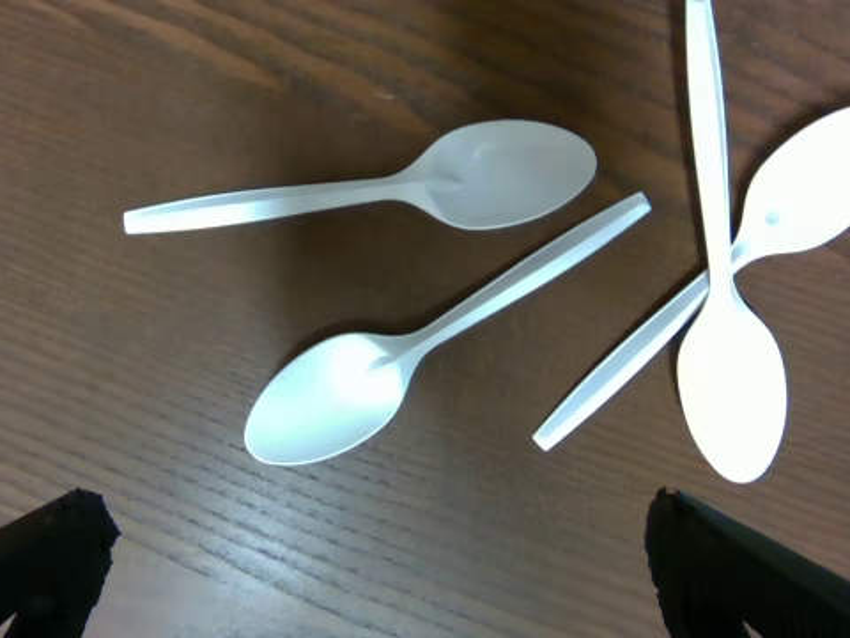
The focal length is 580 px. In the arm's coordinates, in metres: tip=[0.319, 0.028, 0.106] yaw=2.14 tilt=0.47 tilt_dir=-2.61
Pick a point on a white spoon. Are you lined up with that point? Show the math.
White spoon: at (728, 365)
Where the gripper would land: (362, 419)
Gap right in the image: about 0.133 m
Gap up in the image: about 0.020 m
Image right, in the arm's axes = (cos(yaw), sin(yaw)) = (cos(2.14), sin(2.14)) = (-0.539, 0.842)
Image up, in the arm's axes = (-sin(yaw), cos(yaw)) = (-0.842, -0.539)
Move = gap right * image right + gap up * image up = 0.133 * (-0.539, 0.842) + 0.020 * (-0.842, -0.539) = (-0.089, 0.101) m
New position = tip + move = (0.319, 0.028) + (-0.089, 0.101) = (0.230, 0.129) m
Distance to move = sqrt((-0.089)^2 + 0.101^2) = 0.135 m
Lined up (within 0.02 m)? 0.135 >= 0.02, so no
